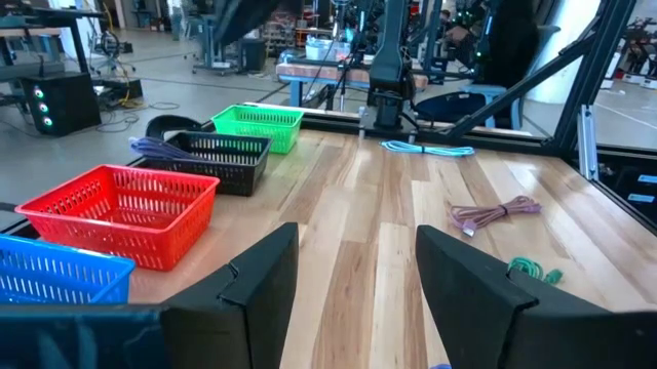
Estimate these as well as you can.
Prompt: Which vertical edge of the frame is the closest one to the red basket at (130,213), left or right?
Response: left

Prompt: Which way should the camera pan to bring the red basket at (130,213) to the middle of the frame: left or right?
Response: left

